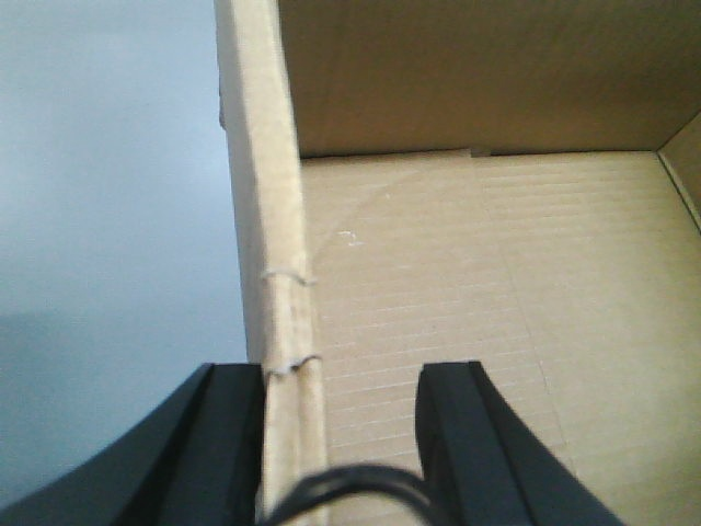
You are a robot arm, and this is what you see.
Determine whether pixel (255, 386) or pixel (467, 317) is closer to the camera. Tell me briefly.
=> pixel (255, 386)
Determine whether pixel (231, 388) or pixel (364, 141) is closer to the camera. Tell me briefly.
=> pixel (231, 388)
Determine whether pixel (478, 480) or pixel (595, 387) is closer to the camera. Tell me briefly.
=> pixel (478, 480)
At what distance from the camera does pixel (574, 402) appear? In cm, please. A rough figure will do. Answer in a sentence.
=> I'd say 29 cm.
how far pixel (574, 402) from pixel (467, 317)
In cm, please. A rough figure will do. Tell me briefly.
=> 7 cm
